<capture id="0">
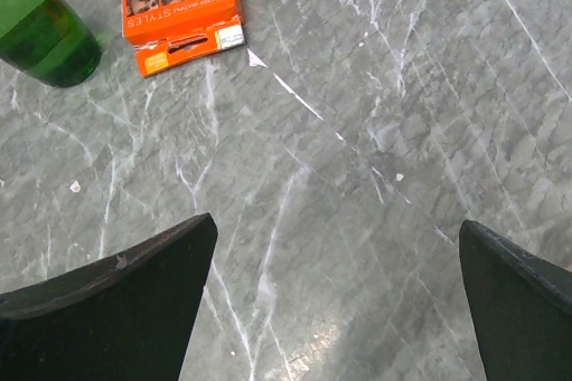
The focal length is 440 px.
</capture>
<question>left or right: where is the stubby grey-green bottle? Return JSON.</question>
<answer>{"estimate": "left"}</answer>
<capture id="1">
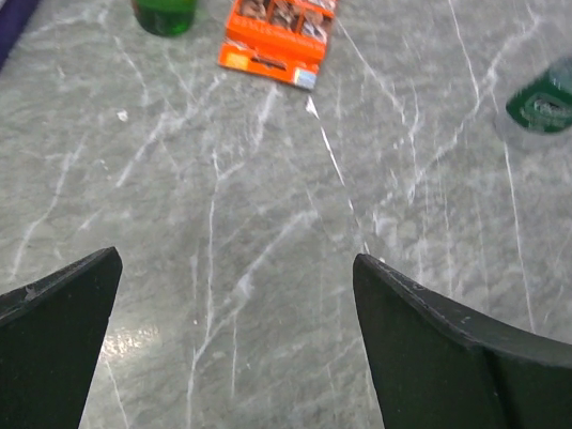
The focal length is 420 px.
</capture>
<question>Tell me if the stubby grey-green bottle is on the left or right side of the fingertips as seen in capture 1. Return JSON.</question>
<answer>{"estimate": "right"}</answer>
